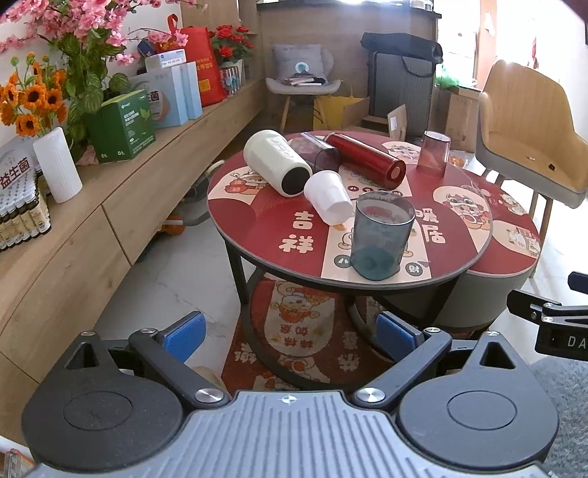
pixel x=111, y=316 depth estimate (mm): 835
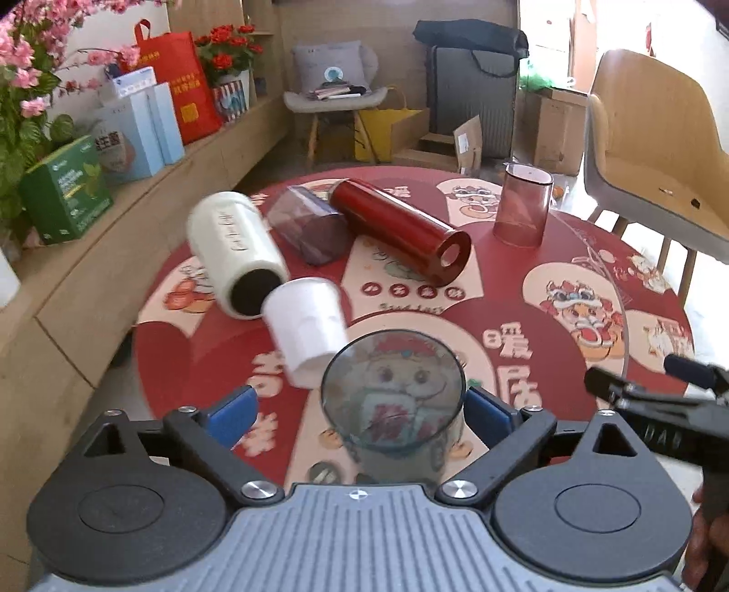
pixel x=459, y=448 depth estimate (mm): 219
